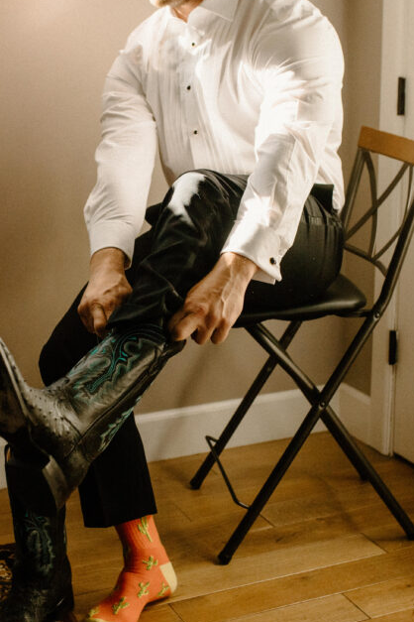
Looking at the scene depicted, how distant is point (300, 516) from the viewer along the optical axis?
7.48ft

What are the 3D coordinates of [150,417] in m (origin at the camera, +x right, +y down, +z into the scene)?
(-0.16, 0.29, 2.60)

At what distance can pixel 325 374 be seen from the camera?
280 centimetres

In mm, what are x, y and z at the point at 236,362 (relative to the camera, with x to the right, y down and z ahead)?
(82, 145, 2667)

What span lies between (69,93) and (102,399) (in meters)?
1.10

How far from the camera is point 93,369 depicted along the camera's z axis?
1.50 meters

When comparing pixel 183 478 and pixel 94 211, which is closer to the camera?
pixel 94 211

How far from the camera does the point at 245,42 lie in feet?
6.33

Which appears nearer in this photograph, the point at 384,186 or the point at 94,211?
the point at 94,211

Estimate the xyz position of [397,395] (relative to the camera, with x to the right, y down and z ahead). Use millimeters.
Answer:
(513, 226, 2581)

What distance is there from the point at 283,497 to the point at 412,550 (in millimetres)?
375

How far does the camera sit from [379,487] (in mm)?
2123

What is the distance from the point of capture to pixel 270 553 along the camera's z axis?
6.93 feet

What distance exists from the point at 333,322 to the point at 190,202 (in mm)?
1186

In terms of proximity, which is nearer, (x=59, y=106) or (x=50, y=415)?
(x=50, y=415)

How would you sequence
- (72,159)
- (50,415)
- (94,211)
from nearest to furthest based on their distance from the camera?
(50,415)
(94,211)
(72,159)

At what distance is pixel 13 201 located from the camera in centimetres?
233

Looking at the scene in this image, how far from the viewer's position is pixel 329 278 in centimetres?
194

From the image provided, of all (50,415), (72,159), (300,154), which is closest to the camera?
(50,415)

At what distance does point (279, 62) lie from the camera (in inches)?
72.6

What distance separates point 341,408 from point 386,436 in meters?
0.23

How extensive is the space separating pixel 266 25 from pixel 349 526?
3.77 feet

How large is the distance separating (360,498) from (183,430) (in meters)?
0.54
